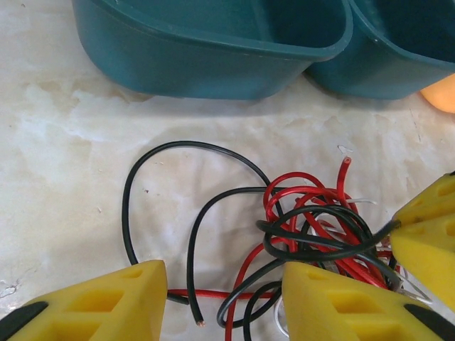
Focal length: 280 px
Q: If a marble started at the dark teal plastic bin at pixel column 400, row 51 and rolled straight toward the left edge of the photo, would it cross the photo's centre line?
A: Yes.
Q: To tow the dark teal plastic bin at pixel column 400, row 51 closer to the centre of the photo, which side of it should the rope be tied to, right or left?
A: Left.
